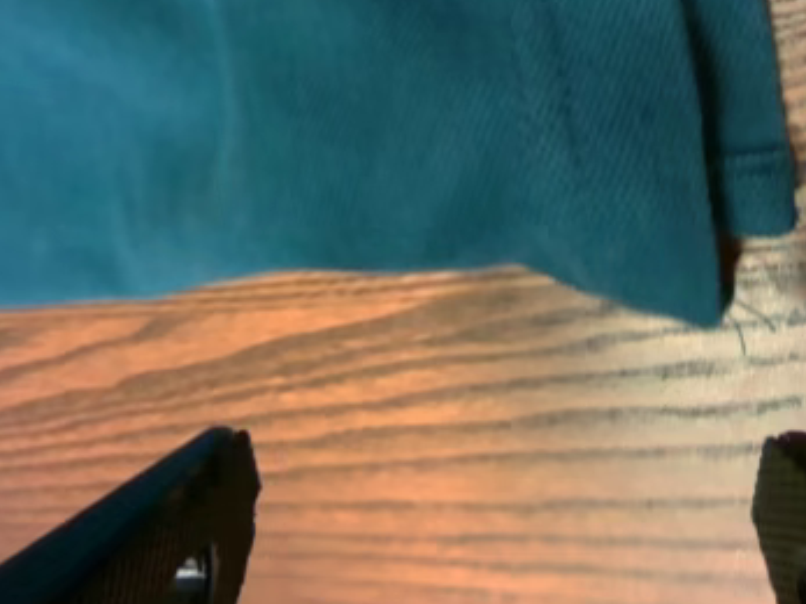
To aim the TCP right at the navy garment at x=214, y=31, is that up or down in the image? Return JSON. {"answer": "up"}
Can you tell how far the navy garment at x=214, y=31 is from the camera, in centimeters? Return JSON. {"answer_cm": 12.9}
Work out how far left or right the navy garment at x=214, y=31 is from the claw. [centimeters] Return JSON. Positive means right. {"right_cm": -5.0}
